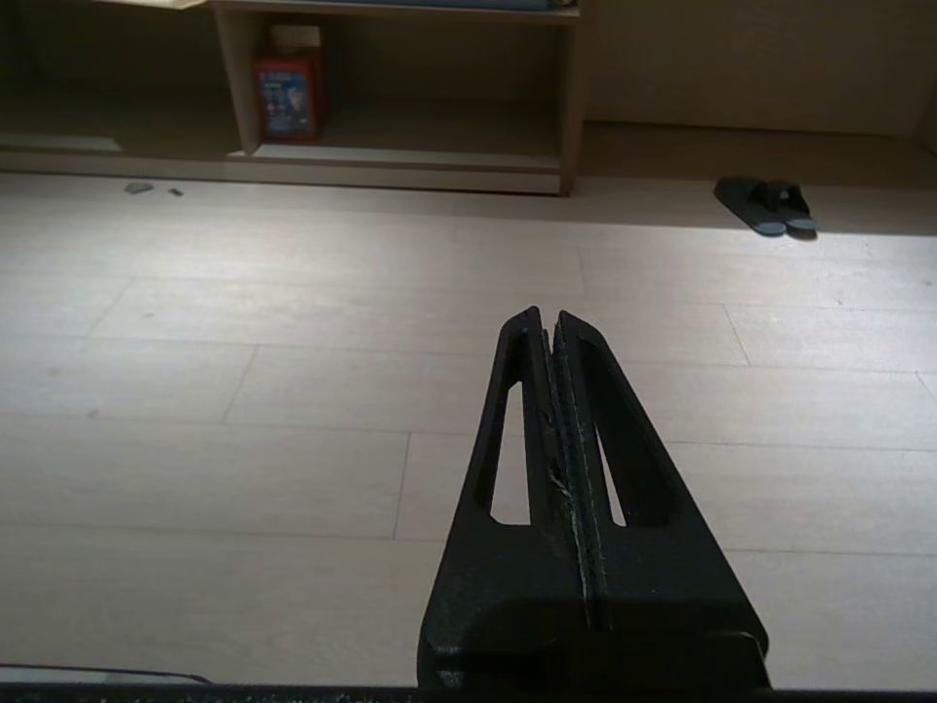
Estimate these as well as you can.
Find the true width of the slippers.
[A] 0.22 metres [B] 0.11 metres [C] 0.05 metres [D] 0.47 metres
Answer: A
Distance of the slippers relative to the red box?
[A] 1.25 metres [B] 2.34 metres
Answer: A
